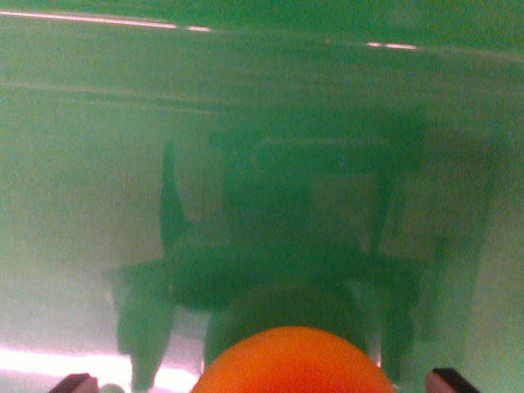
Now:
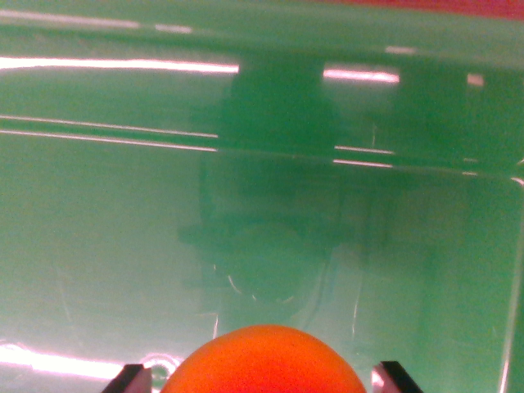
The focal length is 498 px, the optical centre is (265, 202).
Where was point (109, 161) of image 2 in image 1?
[22, 51]
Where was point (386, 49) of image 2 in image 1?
out of view
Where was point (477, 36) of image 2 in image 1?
out of view
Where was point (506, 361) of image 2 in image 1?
out of view
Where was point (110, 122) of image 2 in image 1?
out of view
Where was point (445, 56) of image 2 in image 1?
out of view
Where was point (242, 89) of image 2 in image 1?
out of view
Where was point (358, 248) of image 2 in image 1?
[426, 193]
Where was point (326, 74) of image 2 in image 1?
out of view
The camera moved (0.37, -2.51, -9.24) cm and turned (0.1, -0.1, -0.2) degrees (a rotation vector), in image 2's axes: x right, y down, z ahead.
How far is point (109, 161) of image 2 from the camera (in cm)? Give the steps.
Match in image 1: (22, 51)
Lens distortion: small
With the camera's turn undone = (22, 51) rotated by (-0.1, 0.1, 0.2) degrees = (24, 51)
Disparity in y = 51 − 161 = -110 px
Pixels from centre = 51 − 202 = -151 px
Depth = (focal length × move down − pixels from centre × move ahead) / disparity = (498 × (-2.51) − (-151) × (-9.24)) / (-110) = (-1249.98 − 1395.24) / (-110) = -2645.22 / (-110) = 24.0 cm
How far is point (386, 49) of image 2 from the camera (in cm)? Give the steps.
Match in image 1: out of view, so can't triangulate
Depth by eye ≈ 23.7 cm
